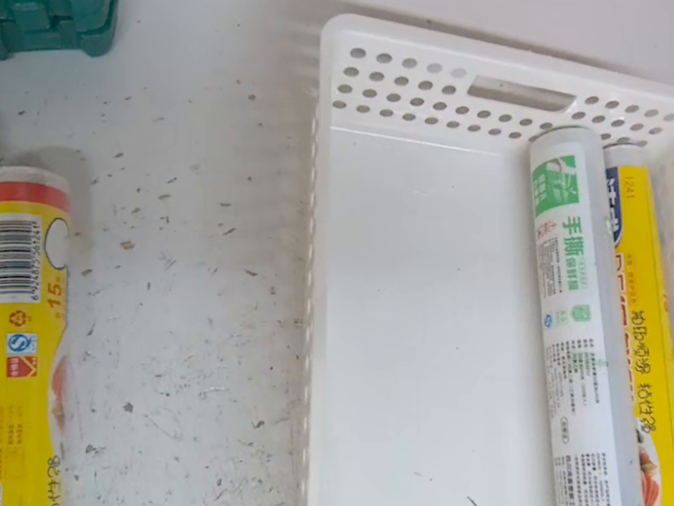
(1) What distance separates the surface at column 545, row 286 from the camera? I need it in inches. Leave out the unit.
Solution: 15.1
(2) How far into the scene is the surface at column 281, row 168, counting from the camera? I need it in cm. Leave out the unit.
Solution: 39.9
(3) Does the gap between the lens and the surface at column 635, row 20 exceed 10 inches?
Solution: Yes.
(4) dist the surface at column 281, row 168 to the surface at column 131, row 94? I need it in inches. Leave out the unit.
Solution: 3.6
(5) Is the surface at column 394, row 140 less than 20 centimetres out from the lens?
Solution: No.
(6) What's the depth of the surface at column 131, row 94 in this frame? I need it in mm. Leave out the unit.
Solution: 393
